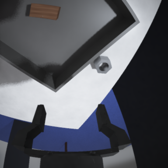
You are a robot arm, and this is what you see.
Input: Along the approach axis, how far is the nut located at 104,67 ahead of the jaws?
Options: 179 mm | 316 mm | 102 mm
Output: 102 mm
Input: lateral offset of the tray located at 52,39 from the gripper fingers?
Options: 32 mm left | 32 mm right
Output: 32 mm left
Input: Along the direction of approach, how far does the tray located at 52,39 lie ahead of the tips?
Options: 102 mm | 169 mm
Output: 102 mm
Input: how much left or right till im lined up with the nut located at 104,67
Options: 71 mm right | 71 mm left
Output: 71 mm right
